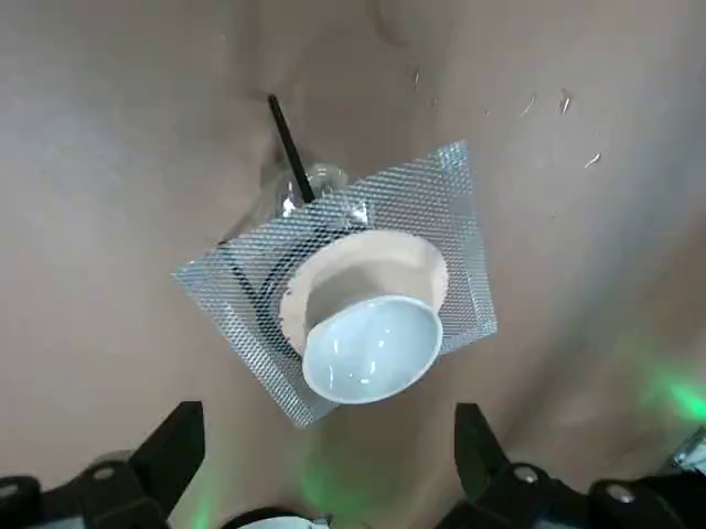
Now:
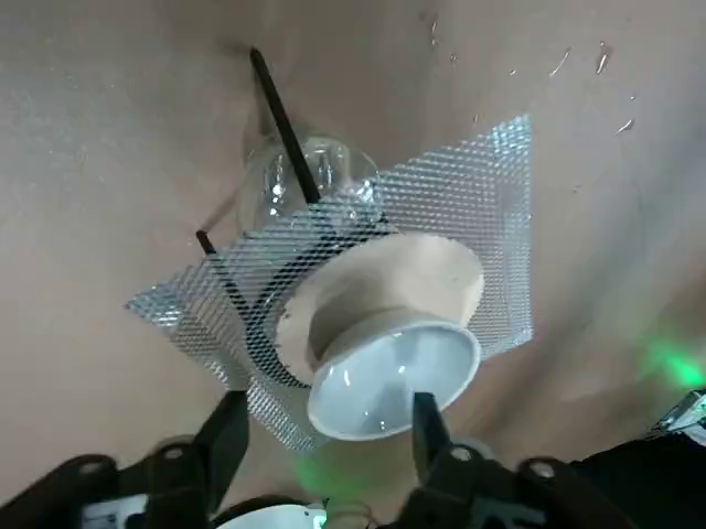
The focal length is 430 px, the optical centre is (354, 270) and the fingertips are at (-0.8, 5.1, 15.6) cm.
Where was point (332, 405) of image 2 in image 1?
[322, 367]
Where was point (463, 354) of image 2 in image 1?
[428, 328]
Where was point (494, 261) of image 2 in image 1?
[455, 259]
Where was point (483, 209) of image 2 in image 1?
[439, 213]
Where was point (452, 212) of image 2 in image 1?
[414, 214]
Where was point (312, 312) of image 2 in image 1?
[309, 291]
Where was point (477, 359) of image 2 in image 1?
[439, 333]
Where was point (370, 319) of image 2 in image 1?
[352, 296]
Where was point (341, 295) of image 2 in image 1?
[331, 279]
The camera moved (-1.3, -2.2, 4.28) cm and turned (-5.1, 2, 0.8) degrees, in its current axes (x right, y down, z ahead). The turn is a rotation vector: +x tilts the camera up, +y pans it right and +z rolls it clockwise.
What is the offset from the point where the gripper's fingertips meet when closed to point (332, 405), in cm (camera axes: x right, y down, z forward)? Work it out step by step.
In image 1: (322, 367)
Lens distortion: small
With the camera's turn undone = (322, 367) rotated by (5.1, -2, -0.8) degrees = (309, 328)
Shift in y = 328 - 405 = -77 px
Pixels from centre = 328 - 270 = 58 px
Depth = (focal length · move down - pixels from centre · move ahead) / shift = (430 · (-2.2) - 58 · 4.28) / (-77) = (-946 - 248.24) / (-77) = -1194.24 / (-77) = 15.5 cm
Right of the camera = (x - centre x) · depth / focal length = (332 - 354) · 15.5 / 430 = -0.8 cm
Down from the camera = (y - centre y) · depth / focal length = (405 - 270) · 15.5 / 430 = 4.9 cm
From the fingertips = (right, down, depth) - fingertips = (-0.8, 4.9, 15.5) - (-0.8, 5.1, 15.6) = (0.0, -0.2, -0.1) cm
Would the fingertips close on that exact spot? yes
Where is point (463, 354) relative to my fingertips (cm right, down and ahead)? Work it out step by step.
In image 1: (428, 328)
Lens distortion: small
With the camera's turn undone = (428, 328) rotated by (5.1, -2, -0.8) degrees = (413, 288)
Shift in y = 288 - 354 = -66 px
Pixels from centre = 288 - 270 = 18 px
Depth = (focal length · move down - pixels from centre · move ahead) / shift = (430 · (-2.2) - 18 · 4.28) / (-66) = (-946 - 77.04) / (-66) = -1023.04 / (-66) = 15.5 cm
Right of the camera = (x - centre x) · depth / focal length = (463 - 354) · 15.5 / 430 = 3.9 cm
Down from the camera = (y - centre y) · depth / focal length = (354 - 270) · 15.5 / 430 = 3.0 cm
From the fingertips = (right, down, depth) - fingertips = (3.9, 3.0, 15.5) - (-0.8, 5.1, 15.6) = (4.7, -2.1, -0.1) cm
Would the fingertips close on that exact spot? no
